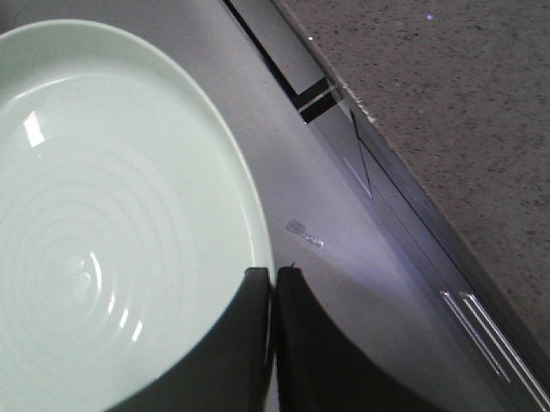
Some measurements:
1. distance from camera to pixel (65, 174)?
Around 168 millimetres
2. Where along the depth axis is pixel (146, 204), counting from the camera?
Around 154 millimetres
3. please estimate depth for pixel (490, 269)
Around 258 millimetres
4. Camera-to-pixel (123, 310) range?
Around 151 millimetres
5. Work out which of pixel (482, 109) and pixel (24, 238) is closer to the camera.
Pixel (24, 238)
